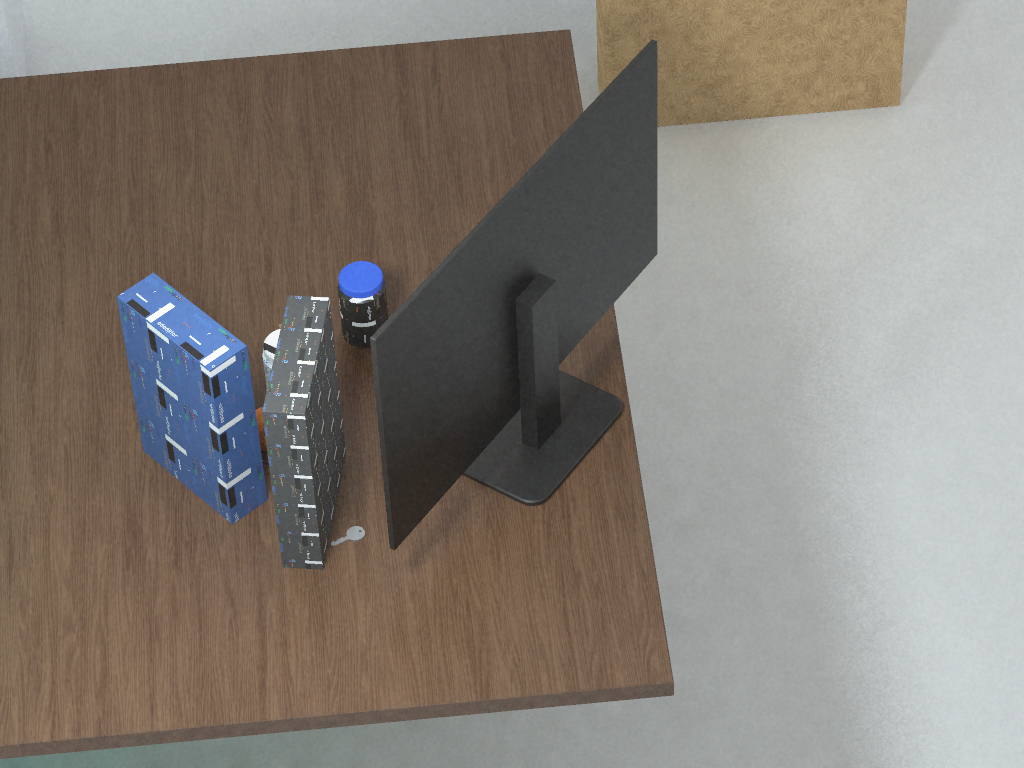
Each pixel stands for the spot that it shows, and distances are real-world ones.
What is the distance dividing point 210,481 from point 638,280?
4.734 ft

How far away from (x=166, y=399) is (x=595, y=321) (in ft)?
1.934

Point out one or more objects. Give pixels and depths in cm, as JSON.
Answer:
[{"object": "monitor", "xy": [521, 317], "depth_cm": 416.7}, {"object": "jar", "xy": [361, 302], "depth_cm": 441.6}]

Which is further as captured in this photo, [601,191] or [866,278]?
[866,278]

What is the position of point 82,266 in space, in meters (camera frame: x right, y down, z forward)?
(-0.599, -0.164, 4.613)

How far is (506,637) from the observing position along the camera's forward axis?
414.0 cm

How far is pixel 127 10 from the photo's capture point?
6049 mm

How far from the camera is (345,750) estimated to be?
4892mm

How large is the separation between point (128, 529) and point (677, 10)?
1.730m

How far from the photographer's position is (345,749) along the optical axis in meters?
4.893

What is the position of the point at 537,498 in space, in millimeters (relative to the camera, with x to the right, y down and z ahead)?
(33, 148, 4281)

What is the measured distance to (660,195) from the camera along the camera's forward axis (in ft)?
18.609

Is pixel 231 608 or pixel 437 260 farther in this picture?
pixel 437 260

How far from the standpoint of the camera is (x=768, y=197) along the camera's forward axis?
5660 mm

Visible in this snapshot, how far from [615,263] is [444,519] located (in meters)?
0.416

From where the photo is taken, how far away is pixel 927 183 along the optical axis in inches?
223.24

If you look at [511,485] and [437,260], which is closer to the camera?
[511,485]

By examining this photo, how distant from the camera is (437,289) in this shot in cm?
395.2
